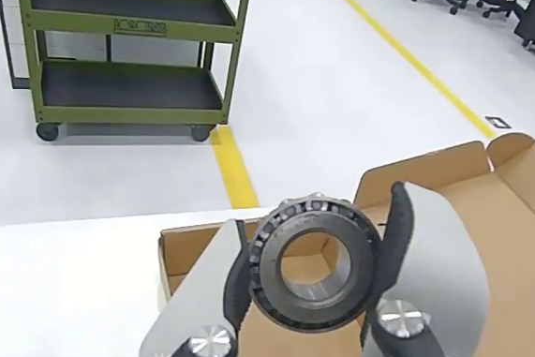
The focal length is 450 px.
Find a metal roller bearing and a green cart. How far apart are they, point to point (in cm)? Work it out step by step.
Metal roller bearing: at (328, 304), depth: about 12.7 cm
Green cart: at (69, 91), depth: about 150.1 cm
Gap across the image: about 89.1 cm
Depth gap = 150.1 - 12.7 = 137.4 cm
Distance = sqrt(gap across the image^2 + depth gap^2) = sqrt(89.1^2 + 137.4^2) = 163.8 cm
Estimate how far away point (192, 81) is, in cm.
171.5
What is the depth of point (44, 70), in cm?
155.6
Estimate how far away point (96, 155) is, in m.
1.486
